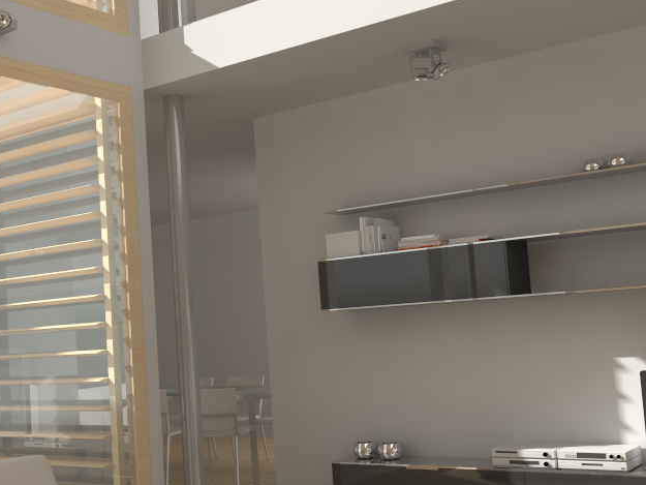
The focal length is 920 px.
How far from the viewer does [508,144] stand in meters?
5.22

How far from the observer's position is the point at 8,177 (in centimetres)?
445

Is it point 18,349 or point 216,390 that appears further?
point 216,390

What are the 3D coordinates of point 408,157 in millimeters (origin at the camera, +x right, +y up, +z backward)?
(515, 511, -5570)

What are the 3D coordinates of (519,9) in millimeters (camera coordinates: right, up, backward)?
(932, 1107, -4425)

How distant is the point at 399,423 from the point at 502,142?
1770 millimetres

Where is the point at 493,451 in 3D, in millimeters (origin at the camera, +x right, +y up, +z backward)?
(904, -1110, -4921)

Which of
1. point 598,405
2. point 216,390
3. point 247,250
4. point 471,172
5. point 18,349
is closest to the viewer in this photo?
point 18,349

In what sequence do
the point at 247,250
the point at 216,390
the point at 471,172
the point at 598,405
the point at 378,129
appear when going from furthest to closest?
the point at 247,250, the point at 216,390, the point at 378,129, the point at 471,172, the point at 598,405

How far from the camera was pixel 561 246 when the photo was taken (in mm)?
5029

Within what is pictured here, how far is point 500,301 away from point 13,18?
3021mm

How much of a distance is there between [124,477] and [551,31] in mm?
3248

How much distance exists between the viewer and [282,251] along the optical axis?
239 inches

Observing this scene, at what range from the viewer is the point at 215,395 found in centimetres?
735

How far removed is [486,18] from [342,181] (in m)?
1.64

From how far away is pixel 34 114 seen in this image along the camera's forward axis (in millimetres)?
4621

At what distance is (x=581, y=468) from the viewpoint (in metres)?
4.66

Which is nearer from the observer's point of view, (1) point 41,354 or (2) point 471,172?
(1) point 41,354

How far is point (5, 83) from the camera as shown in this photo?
4.49 m

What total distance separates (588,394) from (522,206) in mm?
1073

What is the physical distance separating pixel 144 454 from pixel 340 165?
2153 mm

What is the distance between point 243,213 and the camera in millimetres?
11132
